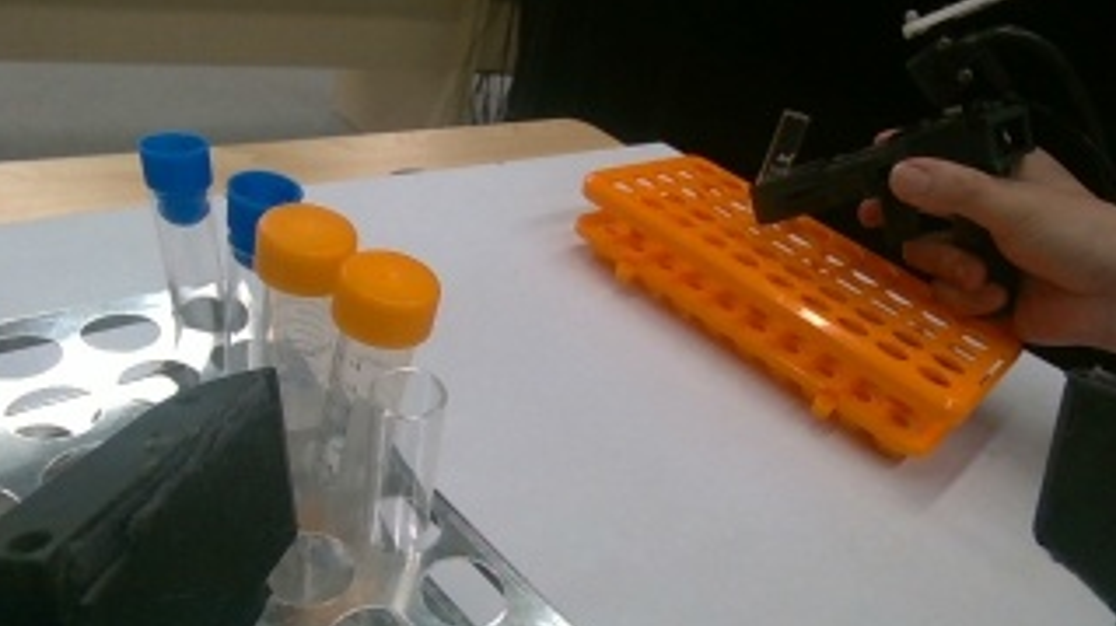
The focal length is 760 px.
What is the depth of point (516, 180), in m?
0.534
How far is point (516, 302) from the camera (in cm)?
40.7
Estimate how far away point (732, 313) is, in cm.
41.6
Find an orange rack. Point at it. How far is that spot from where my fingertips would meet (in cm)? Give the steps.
Where the fingertips would meet: at (651, 394), depth ≈ 11.2 cm
Orange rack: at (823, 313), depth ≈ 38.3 cm
Forward = object depth - fingertip depth = 38.3 - 11.2 = 27.1 cm
Right of the fingertips ≈ 11.1 cm
Down from the fingertips ≈ -3.7 cm
Total distance = √(forward² + right² + down²) = √(27.1² + 11.1² + (-3.7)²) = 29.5 cm
